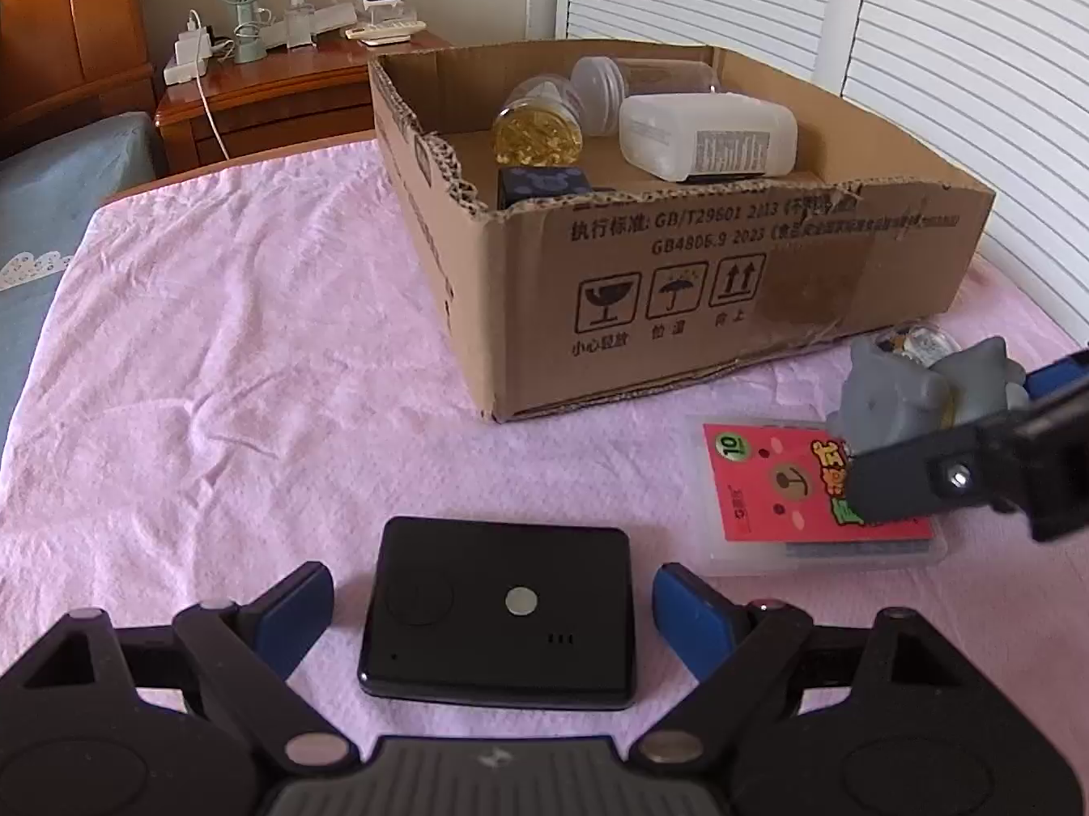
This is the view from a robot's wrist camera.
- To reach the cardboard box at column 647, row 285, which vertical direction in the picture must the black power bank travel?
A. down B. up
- B
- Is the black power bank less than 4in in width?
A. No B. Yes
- B
